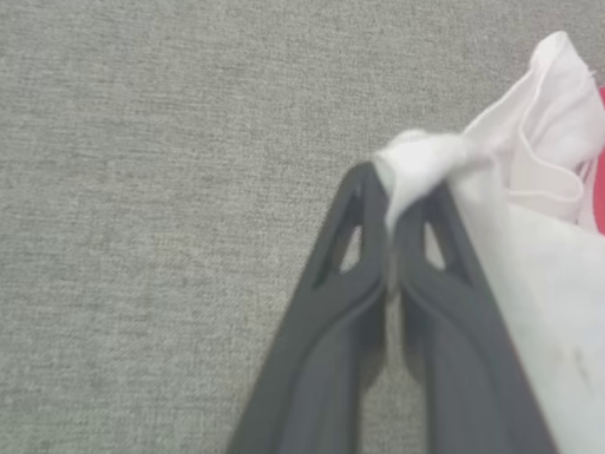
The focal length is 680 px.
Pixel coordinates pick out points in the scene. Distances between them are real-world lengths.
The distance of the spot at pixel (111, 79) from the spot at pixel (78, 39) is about 22 millimeters.
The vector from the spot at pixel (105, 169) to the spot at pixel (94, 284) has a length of 37 millimeters.
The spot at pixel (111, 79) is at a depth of 237 millimeters.
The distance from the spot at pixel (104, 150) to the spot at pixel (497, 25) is 163 millimeters.
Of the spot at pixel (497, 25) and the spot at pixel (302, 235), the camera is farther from the spot at pixel (497, 25).
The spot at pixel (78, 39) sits 243 millimeters from the camera.
